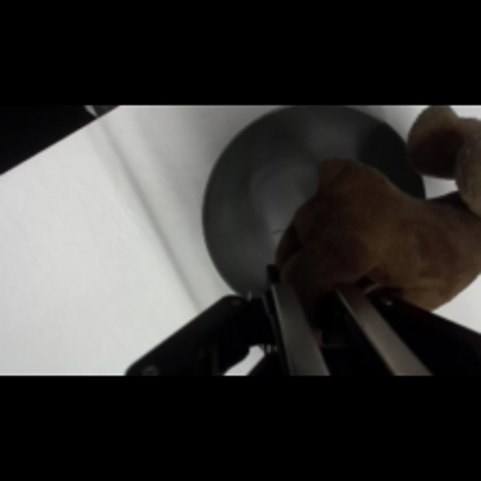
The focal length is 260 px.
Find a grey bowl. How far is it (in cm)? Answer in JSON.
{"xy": [256, 187], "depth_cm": 25.3}
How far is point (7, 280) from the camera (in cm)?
29.6
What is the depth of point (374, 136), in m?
0.203
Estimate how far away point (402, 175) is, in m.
0.207
